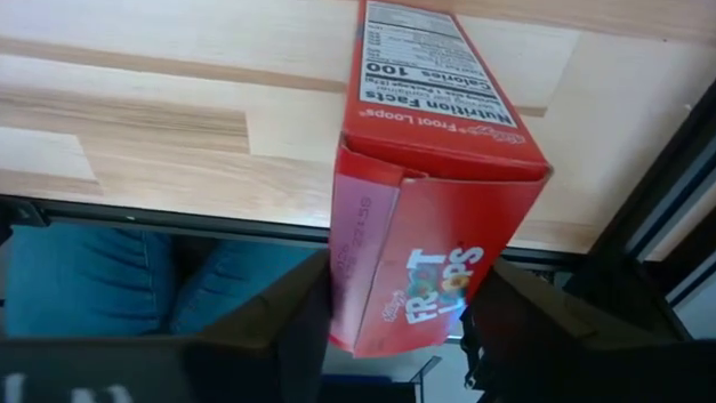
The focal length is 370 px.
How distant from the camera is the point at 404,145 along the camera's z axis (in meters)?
0.070

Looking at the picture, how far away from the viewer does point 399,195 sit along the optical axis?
74mm

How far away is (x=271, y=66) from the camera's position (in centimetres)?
18.8

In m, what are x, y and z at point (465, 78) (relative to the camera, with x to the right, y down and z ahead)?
(0.031, -0.035, 0.105)

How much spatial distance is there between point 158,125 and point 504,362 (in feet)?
0.712

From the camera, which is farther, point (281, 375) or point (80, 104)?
point (80, 104)

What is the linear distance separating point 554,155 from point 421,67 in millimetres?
149

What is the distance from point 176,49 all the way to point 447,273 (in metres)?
0.175

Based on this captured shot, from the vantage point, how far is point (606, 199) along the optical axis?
23.6 cm

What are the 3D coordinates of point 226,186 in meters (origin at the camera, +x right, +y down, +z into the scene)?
(-0.087, -0.010, 0.245)

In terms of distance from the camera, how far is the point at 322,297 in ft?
0.287

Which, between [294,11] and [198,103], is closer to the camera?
[294,11]

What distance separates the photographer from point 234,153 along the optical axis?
0.745 ft

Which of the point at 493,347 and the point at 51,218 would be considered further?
the point at 51,218

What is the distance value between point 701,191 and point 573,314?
0.673ft

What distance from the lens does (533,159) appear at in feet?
0.241

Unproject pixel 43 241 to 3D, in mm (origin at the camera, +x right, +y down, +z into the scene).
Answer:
(-430, 55, 508)

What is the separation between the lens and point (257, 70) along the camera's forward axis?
190mm

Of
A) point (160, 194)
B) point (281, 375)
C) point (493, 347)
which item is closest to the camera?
point (281, 375)

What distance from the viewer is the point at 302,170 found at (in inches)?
9.18

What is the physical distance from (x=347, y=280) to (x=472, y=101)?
2.16 inches

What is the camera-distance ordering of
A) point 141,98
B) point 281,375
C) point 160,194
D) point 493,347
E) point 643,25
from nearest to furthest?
point 281,375
point 493,347
point 643,25
point 141,98
point 160,194

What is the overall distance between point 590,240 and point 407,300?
0.751 feet
